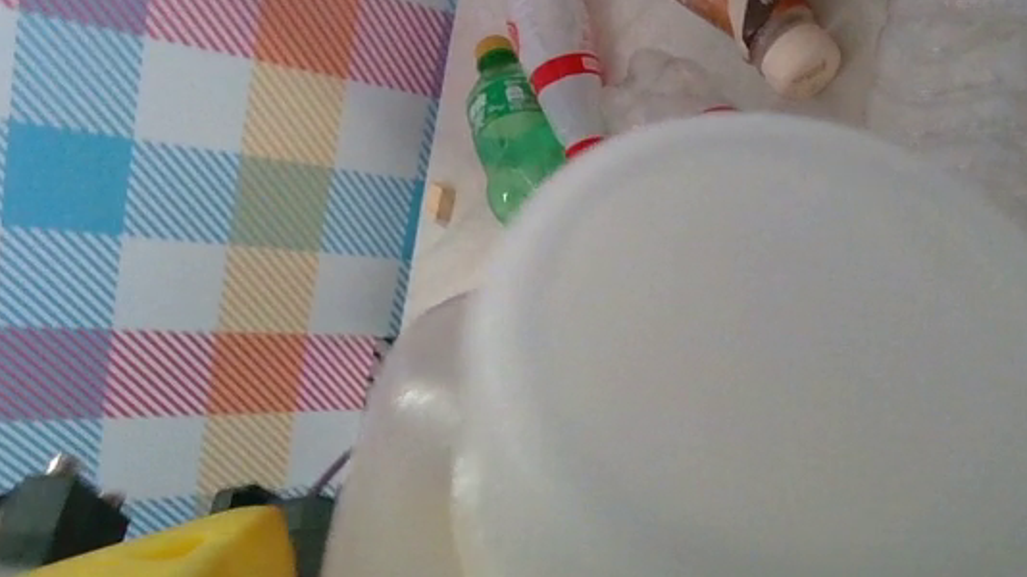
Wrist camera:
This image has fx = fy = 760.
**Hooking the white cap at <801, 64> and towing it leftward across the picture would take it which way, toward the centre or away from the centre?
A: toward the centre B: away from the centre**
A

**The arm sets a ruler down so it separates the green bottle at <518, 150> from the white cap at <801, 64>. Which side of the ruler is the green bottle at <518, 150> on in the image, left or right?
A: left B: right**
A

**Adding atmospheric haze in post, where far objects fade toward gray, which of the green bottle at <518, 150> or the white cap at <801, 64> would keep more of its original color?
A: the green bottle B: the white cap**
B

